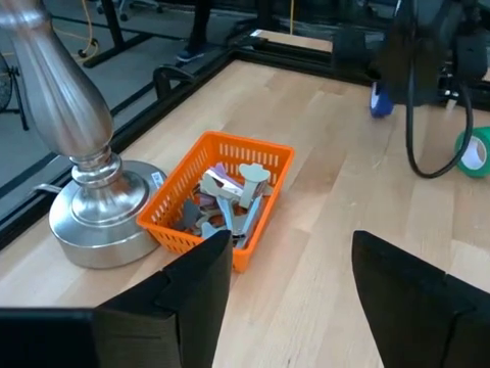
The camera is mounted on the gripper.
Input: Check whether the orange basket seen at (219,147) sits less than 5 inches away from the jaw tips. Return a boolean.
Output: false
Input: To get my fingers lined up with the green tape roll, which way and how far do I move sideways (inches)? Roughly is fine. Reply in plain English.
Output: The left/right gap between the gripper fingers and the green tape roll measures 10 inches to the right.
Input: How far in the gripper's pointing direction does the green tape roll lie beyond the fingertips (inches)? Roughly is fine. Reply in plain English.
Output: For the fingertips to be even with the green tape roll, the arm must advance 12 inches.
